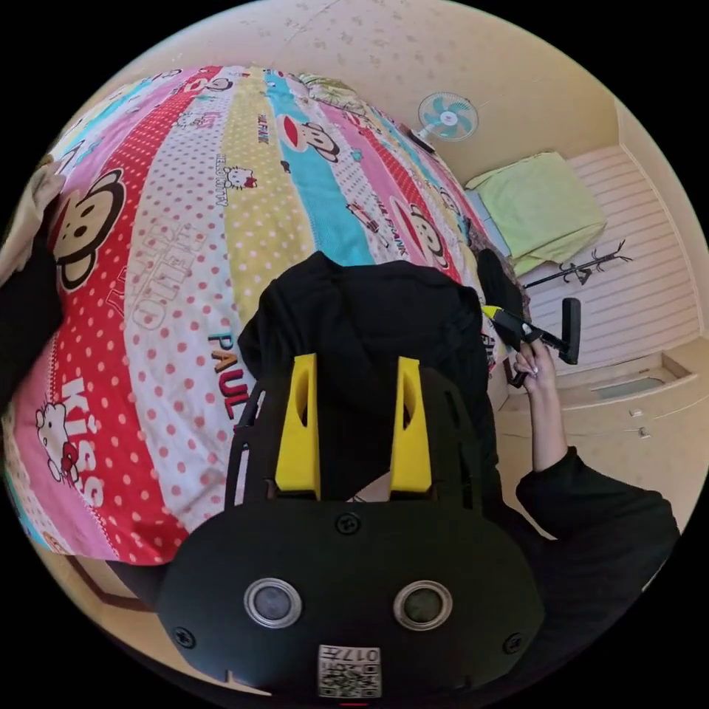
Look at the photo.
What's the range from the camera to point (201, 474)? Tell me briefly.
=> About 11.4 centimeters.
Does the gap between the lens and point (442, 197) exceed 30 centimeters?
=> yes
Of the two, point (377, 202) and point (289, 442), which is closest to the camera? Tell me briefly.
=> Point (289, 442) is closest.
Say which is more distant from the camera: point (265, 282) or point (280, 451). Tell me briefly.
=> Point (265, 282) is the farther one.
